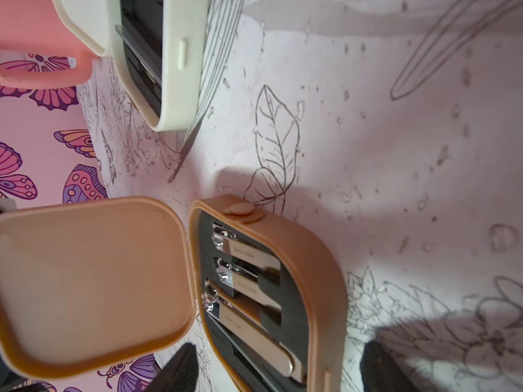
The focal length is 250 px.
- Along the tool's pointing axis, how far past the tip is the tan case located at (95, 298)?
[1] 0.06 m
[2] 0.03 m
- [1] 0.06 m
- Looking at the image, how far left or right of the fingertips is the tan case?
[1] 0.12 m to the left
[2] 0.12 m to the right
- [1] 0.12 m to the left
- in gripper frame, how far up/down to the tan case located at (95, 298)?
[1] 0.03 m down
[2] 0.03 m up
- [1] 0.03 m down
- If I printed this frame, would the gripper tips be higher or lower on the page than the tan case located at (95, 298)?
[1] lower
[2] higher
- [1] lower
